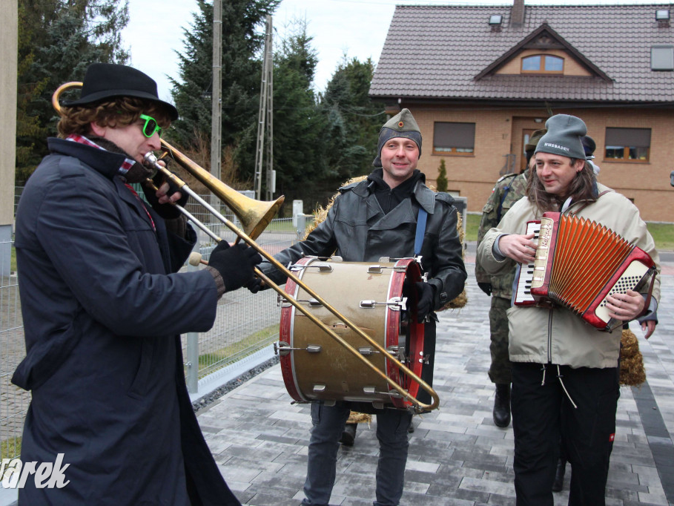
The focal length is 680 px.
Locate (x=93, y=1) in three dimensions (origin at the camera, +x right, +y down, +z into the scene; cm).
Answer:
(-1229, -1268, 3425)

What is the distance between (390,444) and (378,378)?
0.59m

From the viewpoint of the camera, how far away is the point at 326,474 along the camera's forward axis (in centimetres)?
332

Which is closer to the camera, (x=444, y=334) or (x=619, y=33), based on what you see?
(x=444, y=334)

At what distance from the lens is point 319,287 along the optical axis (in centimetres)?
301

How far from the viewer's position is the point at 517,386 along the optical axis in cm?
331

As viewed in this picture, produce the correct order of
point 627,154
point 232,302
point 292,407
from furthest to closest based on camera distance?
point 627,154 > point 232,302 > point 292,407

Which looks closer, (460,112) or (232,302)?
(232,302)

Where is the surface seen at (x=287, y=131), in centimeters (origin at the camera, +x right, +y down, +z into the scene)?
(-259, -630, 3535)

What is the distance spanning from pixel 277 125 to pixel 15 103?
24472 millimetres

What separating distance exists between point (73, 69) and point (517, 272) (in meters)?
29.3

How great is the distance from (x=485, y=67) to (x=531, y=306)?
26.4 m

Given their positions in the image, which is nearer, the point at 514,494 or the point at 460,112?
the point at 514,494

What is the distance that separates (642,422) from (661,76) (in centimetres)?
2514

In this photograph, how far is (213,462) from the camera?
2.49 m

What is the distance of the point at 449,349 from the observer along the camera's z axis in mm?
7615

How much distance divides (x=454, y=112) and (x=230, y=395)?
80.3ft

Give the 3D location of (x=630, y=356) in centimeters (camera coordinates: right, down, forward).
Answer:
(193, 68, 449)

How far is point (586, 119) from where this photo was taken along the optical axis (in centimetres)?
2762

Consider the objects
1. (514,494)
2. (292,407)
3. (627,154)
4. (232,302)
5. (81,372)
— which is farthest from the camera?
(627,154)

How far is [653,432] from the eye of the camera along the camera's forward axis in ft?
16.7

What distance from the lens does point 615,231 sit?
320 centimetres

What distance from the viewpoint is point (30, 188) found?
2018 millimetres
